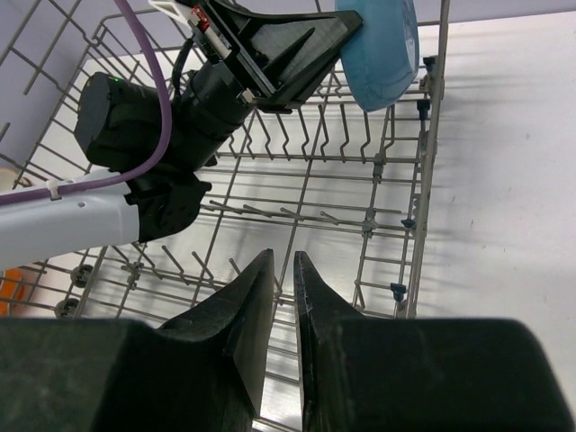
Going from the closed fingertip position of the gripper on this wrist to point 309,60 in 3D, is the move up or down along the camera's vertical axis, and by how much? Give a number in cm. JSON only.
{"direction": "up", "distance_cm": 13.6}

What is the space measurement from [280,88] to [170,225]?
175mm

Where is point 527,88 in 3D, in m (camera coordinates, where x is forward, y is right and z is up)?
(0.439, 0.292, 0.158)

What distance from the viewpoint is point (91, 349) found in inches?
1.27

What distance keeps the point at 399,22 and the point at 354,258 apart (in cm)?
24.4

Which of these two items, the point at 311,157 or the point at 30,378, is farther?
the point at 311,157

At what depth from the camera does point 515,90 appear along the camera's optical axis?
1.454ft

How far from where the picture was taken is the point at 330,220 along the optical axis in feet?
1.41

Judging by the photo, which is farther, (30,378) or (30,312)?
(30,312)

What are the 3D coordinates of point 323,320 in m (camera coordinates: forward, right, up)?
(0.075, 0.006, -0.023)

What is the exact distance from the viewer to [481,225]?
0.39 meters

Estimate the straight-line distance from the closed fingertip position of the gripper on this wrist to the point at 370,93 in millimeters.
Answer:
192

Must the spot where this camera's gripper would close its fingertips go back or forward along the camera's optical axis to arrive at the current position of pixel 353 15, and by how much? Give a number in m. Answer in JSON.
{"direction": "forward", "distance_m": 0.106}

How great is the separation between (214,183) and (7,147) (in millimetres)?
537

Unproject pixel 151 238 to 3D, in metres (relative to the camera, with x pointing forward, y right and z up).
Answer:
(0.350, -0.142, -0.024)

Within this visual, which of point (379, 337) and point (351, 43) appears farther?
point (351, 43)

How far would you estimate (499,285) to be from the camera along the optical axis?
360mm

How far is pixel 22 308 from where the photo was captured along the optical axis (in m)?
0.56

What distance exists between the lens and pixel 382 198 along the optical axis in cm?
42.6

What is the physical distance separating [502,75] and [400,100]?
0.14 meters

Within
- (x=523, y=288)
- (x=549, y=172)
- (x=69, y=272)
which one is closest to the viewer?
(x=523, y=288)

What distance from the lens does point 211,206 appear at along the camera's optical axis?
0.49m

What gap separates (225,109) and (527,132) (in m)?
0.35

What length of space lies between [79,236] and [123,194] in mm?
50

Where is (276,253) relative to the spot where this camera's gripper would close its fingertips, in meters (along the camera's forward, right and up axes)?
(0.292, -0.018, -0.030)

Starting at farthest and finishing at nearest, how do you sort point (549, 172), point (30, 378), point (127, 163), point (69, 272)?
1. point (69, 272)
2. point (549, 172)
3. point (127, 163)
4. point (30, 378)

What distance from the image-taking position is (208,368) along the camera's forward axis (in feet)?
0.17
